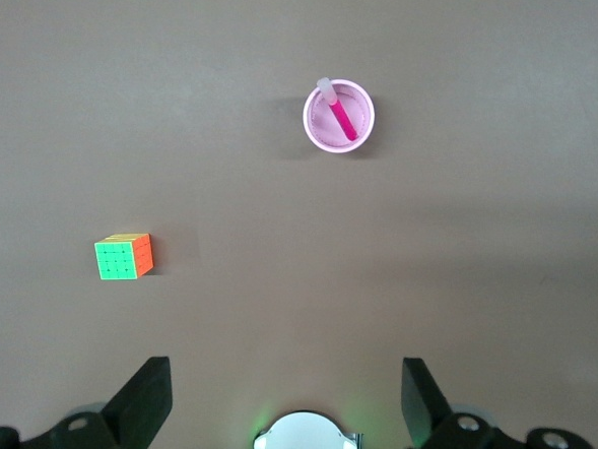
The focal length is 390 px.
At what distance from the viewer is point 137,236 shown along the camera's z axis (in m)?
0.643

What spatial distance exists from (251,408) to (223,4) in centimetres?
66.6

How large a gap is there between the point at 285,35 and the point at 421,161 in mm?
272

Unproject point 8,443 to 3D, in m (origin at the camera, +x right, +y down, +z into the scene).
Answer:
(-0.073, 0.055, 0.100)

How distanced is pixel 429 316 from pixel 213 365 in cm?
38.6

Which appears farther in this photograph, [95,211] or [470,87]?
[95,211]

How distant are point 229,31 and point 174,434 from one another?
2.318 ft

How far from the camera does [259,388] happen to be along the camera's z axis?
27.52 inches

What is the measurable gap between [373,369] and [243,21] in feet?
1.938

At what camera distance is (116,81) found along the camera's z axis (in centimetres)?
60.9

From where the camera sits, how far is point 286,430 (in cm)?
68.8

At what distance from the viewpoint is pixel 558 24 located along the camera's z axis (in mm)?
539

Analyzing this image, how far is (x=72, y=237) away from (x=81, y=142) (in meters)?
0.159

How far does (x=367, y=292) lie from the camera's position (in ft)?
2.113

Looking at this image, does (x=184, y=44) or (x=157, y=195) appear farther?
(x=157, y=195)

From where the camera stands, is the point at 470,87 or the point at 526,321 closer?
the point at 470,87

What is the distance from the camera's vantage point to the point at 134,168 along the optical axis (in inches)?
25.00

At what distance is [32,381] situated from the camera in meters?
0.736

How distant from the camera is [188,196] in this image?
637 mm

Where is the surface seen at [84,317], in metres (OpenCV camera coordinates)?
(-0.378, 0.165, 0.699)

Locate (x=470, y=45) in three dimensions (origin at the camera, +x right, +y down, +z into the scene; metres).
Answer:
(0.244, -0.255, 0.555)
